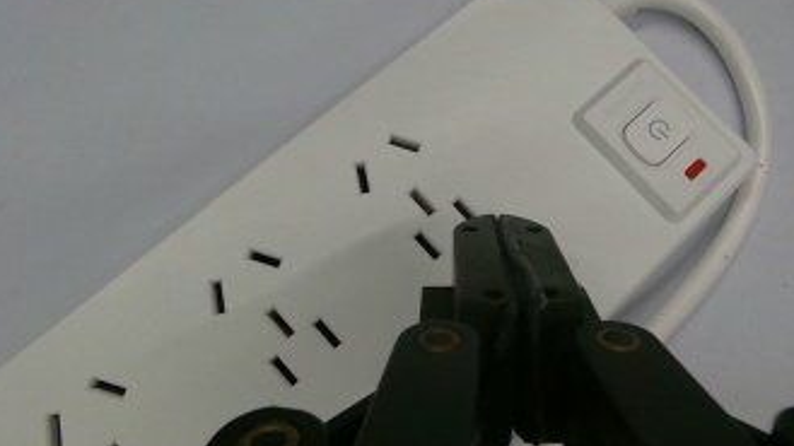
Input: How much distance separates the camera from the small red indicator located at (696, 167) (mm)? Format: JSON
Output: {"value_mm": 134}
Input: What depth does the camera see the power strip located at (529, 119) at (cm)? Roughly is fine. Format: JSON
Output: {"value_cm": 14}
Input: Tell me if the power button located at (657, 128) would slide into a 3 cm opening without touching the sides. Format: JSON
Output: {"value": true}
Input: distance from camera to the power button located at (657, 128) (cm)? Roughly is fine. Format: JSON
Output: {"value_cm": 13}
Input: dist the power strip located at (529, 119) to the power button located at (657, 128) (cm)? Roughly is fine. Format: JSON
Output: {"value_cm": 3}
